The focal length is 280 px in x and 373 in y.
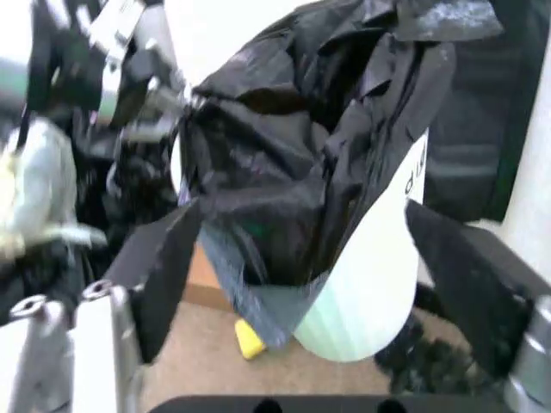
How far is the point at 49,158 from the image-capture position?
28.88 inches

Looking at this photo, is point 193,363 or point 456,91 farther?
point 193,363

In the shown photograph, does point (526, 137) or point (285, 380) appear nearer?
point (526, 137)

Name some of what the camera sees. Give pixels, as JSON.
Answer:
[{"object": "trash bin", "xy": [370, 285]}]

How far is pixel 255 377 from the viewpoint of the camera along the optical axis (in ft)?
1.842

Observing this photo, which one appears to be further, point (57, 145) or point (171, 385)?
point (57, 145)

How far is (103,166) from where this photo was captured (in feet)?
2.858

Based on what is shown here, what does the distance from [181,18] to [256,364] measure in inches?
25.67

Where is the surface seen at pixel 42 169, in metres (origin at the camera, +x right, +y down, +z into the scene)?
(-0.585, -0.072, 0.713)

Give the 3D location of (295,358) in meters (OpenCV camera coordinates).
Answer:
(0.050, 0.233, 0.579)

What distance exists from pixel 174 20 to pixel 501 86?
711mm

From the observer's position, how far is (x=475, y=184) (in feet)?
1.364

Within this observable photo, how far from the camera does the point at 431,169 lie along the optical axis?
420 mm

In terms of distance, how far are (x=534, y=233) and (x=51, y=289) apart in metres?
0.988

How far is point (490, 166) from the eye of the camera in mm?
406

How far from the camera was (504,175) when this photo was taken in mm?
406

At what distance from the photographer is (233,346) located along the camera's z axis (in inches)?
24.38

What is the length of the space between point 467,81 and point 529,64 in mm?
67
